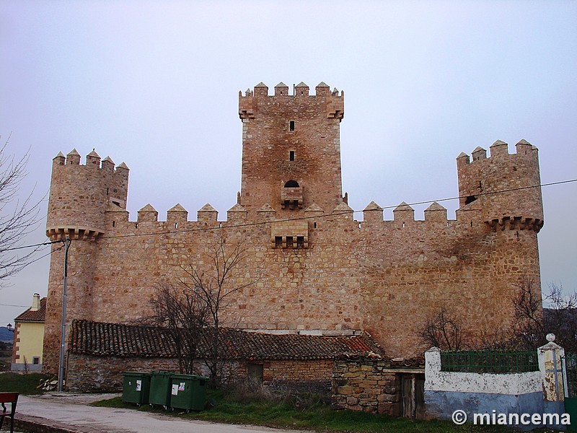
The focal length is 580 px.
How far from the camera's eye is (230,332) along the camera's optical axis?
21594mm

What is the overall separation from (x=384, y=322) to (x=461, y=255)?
13.4 feet

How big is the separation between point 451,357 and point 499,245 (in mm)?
12415

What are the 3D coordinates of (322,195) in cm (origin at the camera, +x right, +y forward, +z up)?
(163, 2797, 103)

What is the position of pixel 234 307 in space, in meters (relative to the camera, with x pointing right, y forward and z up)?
(-2.15, 23.08, -3.62)

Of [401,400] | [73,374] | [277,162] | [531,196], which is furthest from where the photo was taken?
[277,162]

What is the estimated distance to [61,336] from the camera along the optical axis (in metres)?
21.0

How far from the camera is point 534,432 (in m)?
10.4

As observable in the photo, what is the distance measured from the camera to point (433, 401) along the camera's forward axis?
11484mm

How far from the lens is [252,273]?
23.4 m

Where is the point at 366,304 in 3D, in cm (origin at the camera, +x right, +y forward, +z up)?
(308, 2294, -351)

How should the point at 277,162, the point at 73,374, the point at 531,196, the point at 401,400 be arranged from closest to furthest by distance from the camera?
the point at 401,400
the point at 73,374
the point at 531,196
the point at 277,162

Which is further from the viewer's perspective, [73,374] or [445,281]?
[445,281]

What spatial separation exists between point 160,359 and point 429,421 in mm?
10974

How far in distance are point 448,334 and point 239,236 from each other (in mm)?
9129

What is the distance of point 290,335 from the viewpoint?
2239 centimetres

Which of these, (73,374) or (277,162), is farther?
(277,162)

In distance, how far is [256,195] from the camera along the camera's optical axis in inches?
1097

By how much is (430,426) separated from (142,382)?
319 inches

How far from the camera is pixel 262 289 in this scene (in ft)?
76.2

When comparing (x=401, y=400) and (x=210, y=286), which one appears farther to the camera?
(x=210, y=286)

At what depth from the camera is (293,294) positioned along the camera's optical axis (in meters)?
23.1

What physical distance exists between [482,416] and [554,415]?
1312 millimetres
